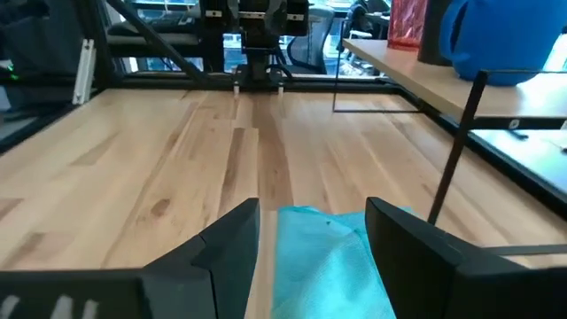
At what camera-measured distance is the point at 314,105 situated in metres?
0.65

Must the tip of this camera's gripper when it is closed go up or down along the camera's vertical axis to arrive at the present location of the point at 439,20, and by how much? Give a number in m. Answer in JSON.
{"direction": "up", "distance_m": 0.191}

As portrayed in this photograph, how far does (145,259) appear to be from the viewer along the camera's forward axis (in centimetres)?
26.4

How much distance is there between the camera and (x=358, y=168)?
0.42 metres

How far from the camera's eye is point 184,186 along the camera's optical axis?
36.4 centimetres

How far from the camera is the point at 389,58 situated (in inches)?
15.79

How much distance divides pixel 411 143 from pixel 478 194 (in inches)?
5.94

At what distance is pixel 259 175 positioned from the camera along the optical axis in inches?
15.49

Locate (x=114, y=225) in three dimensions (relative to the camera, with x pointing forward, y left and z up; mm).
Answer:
(298, 181, -69)

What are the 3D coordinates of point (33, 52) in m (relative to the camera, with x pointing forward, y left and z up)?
(0.735, 0.658, 0.277)

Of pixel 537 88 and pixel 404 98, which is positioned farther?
pixel 404 98

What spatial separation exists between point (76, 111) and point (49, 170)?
0.756 ft

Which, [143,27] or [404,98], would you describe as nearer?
[143,27]

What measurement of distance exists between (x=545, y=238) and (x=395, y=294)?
1.142ft

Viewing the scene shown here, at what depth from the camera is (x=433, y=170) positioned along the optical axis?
429 millimetres

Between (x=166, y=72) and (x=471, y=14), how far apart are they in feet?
2.33

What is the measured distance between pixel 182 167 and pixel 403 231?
370mm

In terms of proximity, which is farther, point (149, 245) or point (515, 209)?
point (515, 209)

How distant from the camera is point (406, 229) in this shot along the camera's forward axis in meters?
0.08

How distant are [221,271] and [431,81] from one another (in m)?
0.31

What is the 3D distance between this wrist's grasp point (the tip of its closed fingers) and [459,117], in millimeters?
183

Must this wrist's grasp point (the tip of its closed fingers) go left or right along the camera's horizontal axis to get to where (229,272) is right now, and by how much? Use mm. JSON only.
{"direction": "left", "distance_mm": 25}

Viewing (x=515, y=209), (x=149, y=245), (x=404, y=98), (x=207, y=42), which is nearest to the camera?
(x=149, y=245)

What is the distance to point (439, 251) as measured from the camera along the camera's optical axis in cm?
6.4

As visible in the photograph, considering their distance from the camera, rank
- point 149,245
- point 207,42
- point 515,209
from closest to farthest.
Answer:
point 149,245, point 515,209, point 207,42

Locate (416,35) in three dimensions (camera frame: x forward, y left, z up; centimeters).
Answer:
(46.4, -21.0, 20.3)

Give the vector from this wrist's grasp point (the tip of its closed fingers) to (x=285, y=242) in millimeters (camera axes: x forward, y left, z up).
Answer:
(174, 13, -63)
